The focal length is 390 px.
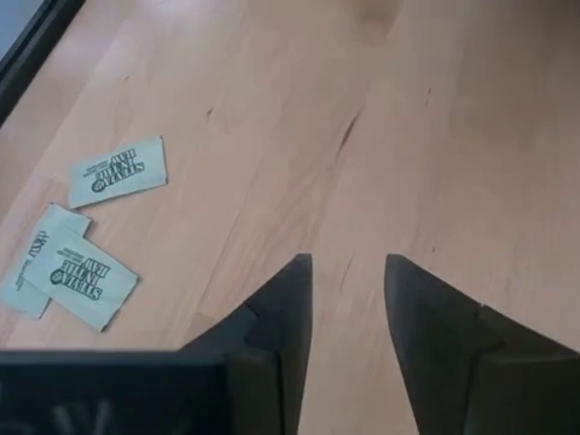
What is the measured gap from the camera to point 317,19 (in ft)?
0.860

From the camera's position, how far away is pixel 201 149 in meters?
0.241

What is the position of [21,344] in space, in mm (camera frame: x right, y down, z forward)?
(-145, 69, 216)

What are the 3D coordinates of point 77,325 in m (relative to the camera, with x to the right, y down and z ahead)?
(-0.114, 0.058, 0.215)

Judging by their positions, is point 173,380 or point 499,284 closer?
point 173,380

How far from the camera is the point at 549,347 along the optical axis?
0.060 m

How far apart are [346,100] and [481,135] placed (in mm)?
80

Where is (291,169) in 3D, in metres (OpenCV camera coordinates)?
(0.001, -0.027, 0.226)

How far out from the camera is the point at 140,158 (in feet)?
0.799

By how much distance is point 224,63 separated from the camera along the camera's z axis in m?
0.262

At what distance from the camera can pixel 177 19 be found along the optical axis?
28.3 centimetres

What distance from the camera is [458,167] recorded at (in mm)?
209

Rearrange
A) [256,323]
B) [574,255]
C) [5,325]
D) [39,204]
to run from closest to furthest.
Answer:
1. [256,323]
2. [574,255]
3. [5,325]
4. [39,204]

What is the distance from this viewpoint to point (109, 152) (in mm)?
250

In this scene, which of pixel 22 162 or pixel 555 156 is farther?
pixel 22 162

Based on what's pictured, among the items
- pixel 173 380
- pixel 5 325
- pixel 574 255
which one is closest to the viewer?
pixel 173 380

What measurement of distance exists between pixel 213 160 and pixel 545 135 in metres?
0.188

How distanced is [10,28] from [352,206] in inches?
11.89

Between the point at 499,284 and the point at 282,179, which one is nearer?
the point at 499,284

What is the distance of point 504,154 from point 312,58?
0.130m

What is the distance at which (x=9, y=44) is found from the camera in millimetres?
301

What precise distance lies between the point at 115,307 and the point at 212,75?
0.155 meters

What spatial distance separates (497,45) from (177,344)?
25.2 centimetres
